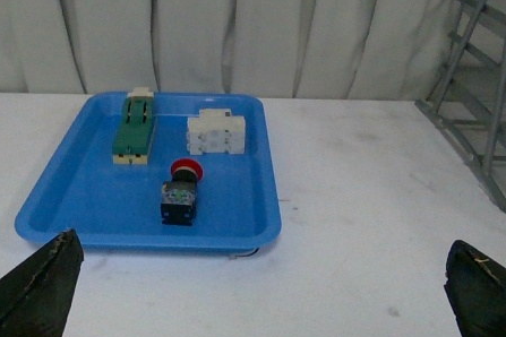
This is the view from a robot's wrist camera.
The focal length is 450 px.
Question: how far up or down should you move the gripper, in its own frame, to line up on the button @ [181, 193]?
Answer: It's 21.7 centimetres down.

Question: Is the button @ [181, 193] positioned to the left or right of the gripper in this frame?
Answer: Going by the photo, left.

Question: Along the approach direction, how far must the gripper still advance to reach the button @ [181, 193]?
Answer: Around 30.9 centimetres forward.

